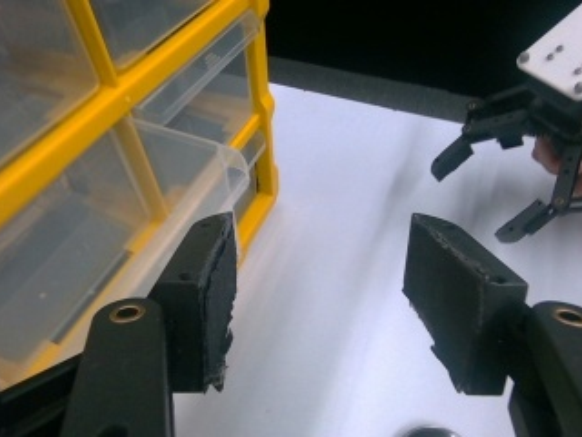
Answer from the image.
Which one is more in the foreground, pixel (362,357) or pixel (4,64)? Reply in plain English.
Going with pixel (4,64).

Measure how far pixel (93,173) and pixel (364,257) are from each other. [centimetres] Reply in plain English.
About 25.5cm, straight-line.

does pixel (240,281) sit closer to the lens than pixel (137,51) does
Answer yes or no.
no

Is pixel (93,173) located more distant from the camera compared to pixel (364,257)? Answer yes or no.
no

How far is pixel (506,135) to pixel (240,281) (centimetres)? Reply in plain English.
roughly 26.3cm

